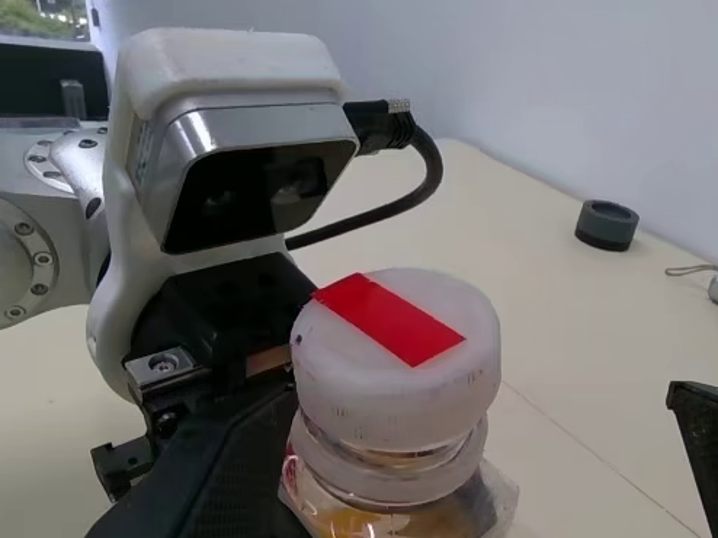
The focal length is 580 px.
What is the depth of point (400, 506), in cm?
11.7
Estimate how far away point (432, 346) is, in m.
0.107
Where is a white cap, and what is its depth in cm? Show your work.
Position in the image: (377, 403)
Edges: (294, 363), (499, 356)
Apparent span = √((499 - 294)² + (363 - 356)²) = 205 px
Actual span ≈ 3.8 cm
Depth = focal length × actual span / apparent span = 580 × 3.8 / 205 = 10.8 cm
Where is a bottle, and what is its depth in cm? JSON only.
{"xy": [390, 480], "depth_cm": 11.3}
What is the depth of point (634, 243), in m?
0.674
